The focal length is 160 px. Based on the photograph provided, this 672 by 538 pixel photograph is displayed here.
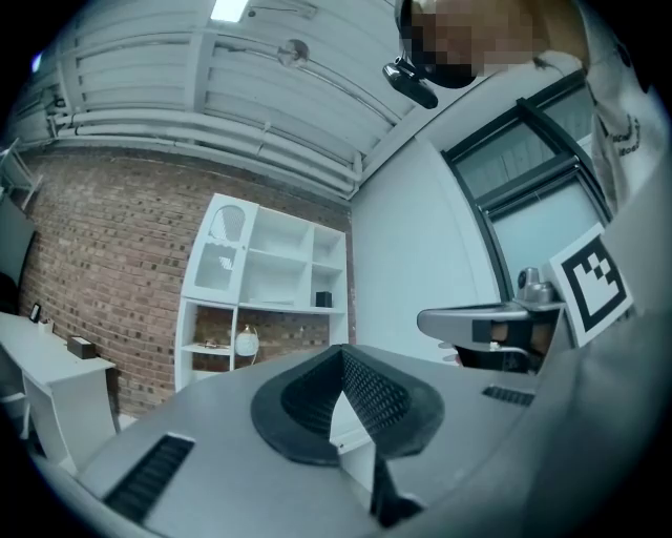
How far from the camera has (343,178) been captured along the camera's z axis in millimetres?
1575

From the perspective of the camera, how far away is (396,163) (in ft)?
4.540

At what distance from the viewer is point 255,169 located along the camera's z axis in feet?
4.418

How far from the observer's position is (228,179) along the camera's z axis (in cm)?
119.1

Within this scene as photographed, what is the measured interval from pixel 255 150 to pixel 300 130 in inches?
21.50

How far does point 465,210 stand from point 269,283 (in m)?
1.381

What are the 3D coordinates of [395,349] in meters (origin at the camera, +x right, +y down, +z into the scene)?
(0.421, 0.604, 1.059)

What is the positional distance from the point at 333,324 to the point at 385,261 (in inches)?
26.64

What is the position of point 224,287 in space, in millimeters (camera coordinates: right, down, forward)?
(-595, 104, 725)

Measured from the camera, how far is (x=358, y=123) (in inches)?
49.44

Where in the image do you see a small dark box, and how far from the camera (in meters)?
(323, 298), 1.089 meters

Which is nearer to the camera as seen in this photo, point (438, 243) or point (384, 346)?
point (438, 243)

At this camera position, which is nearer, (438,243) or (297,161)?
(438,243)

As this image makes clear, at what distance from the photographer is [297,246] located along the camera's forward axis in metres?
1.305

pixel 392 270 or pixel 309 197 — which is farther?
pixel 309 197

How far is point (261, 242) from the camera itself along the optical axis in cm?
115.0

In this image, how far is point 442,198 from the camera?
946 millimetres

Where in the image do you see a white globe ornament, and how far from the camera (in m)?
(247, 343), 0.708 m

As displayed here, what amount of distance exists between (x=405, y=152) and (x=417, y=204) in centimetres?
64.7
